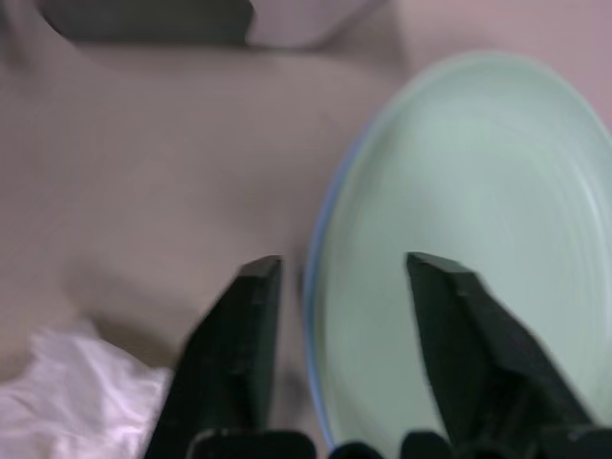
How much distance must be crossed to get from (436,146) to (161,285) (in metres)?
0.11

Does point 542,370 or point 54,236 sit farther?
point 54,236

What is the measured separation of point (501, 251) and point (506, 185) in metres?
0.03

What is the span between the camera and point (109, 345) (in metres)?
0.11

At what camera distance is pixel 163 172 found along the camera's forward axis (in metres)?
0.12

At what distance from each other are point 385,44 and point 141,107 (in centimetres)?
10.1

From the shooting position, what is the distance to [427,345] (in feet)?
0.28

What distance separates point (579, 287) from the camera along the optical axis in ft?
0.61

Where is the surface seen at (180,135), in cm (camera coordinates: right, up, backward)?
(-4.1, 3.2, -12.5)

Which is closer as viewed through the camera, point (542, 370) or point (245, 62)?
point (542, 370)

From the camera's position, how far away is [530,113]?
0.17 metres

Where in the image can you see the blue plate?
[313, 287]

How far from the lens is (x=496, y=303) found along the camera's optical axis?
0.244ft

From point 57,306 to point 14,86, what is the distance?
0.216 feet

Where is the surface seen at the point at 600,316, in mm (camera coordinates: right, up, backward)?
(152, -45, -190)

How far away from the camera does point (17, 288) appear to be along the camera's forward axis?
10.5 cm

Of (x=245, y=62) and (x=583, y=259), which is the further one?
(x=583, y=259)

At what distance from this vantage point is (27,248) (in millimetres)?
107
